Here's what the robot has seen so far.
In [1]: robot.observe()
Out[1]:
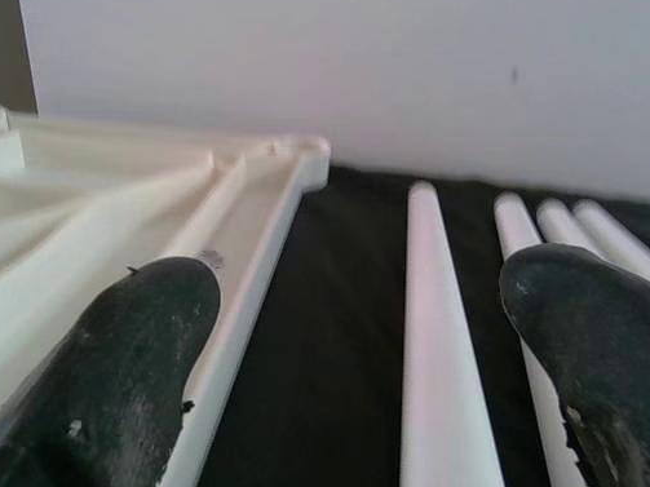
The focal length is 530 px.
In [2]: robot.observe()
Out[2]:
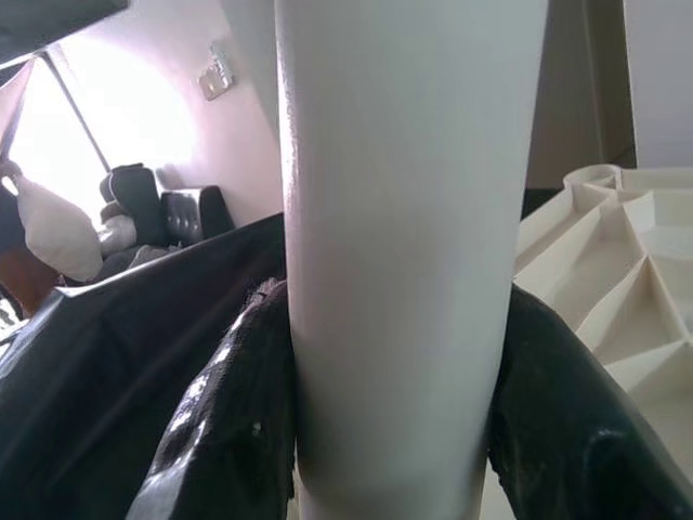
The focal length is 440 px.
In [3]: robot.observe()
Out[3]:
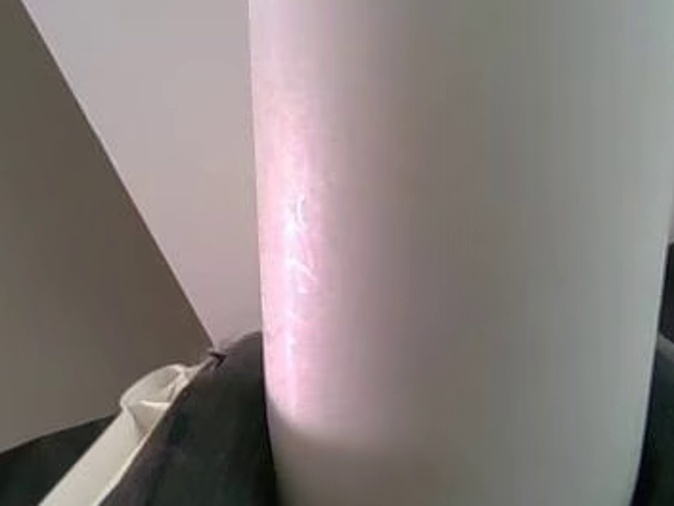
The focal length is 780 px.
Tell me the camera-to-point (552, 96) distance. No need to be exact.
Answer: About 6cm
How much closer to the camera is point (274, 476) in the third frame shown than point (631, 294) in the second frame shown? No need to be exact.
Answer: 24cm
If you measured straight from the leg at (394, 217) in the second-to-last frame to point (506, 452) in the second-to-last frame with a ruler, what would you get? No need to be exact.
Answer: About 4cm
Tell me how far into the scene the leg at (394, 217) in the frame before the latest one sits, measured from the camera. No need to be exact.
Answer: About 6cm
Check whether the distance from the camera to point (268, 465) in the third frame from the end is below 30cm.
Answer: Yes
